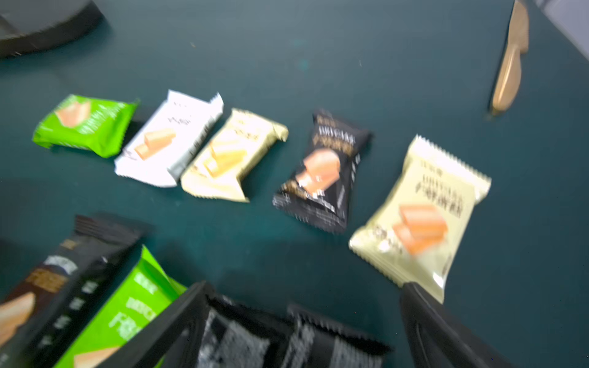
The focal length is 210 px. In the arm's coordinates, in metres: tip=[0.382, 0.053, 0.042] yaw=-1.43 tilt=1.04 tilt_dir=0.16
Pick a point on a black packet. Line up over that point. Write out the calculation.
Black packet: at (286, 340)
Going straight down, the gripper lands at: (299, 304)
Offset right in the image ~ -0.006 m
Offset up in the image ~ -0.015 m
Image right, in the arm's axes = (cos(yaw), sin(yaw)) = (cos(-1.43), sin(-1.43)) = (0.140, -0.990)
Image up, in the arm's axes = (-sin(yaw), cos(yaw)) = (0.990, 0.140)
Move = offset right * image right + offset up * image up = -0.006 * (0.140, -0.990) + (-0.015) * (0.990, 0.140) = (-0.016, 0.004) m
New position = tip + move = (0.382, 0.053) + (-0.016, 0.004) = (0.366, 0.057) m
Distance to move = sqrt((-0.016)**2 + 0.004**2) = 0.016 m
Lined up already (within 0.02 m)? 0.016 < 0.02, so yes
